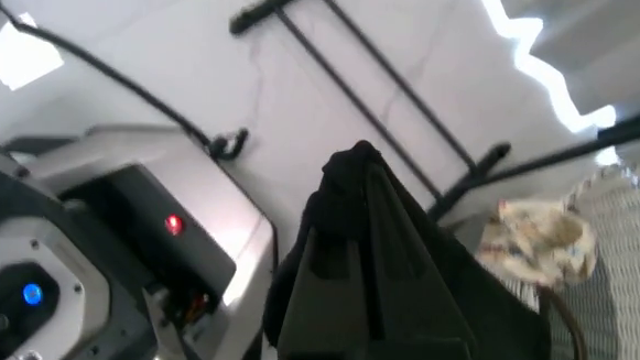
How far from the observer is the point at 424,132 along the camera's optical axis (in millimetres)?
1001

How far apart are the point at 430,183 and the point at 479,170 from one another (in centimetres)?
14.5

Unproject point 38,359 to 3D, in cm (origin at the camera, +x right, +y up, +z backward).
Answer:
(-26.5, -16.9, -33.2)

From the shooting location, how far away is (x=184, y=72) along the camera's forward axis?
0.90 metres

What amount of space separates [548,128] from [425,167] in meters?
0.42

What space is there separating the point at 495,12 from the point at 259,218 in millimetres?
989

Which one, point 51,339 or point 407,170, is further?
point 407,170

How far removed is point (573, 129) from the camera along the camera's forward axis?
1.05 meters

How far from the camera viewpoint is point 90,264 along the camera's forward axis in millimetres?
359

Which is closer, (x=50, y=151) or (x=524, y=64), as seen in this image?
(x=50, y=151)

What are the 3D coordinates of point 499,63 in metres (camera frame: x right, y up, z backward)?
(0.547, 0.356, -1.068)

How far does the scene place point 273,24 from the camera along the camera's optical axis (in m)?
0.97

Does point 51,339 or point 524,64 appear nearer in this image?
point 51,339

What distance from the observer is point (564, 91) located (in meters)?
1.05

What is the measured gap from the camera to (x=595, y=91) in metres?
0.93

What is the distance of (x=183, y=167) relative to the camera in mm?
621

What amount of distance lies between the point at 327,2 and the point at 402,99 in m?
0.35

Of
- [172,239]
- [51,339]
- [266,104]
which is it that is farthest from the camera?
[266,104]

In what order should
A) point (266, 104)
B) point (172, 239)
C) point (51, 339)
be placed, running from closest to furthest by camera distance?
1. point (51, 339)
2. point (172, 239)
3. point (266, 104)

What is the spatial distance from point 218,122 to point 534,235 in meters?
0.73

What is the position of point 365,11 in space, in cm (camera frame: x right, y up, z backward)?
(13.2, 49.5, -103.3)

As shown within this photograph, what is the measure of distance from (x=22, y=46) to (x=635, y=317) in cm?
141.1

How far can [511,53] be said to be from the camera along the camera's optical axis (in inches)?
42.14
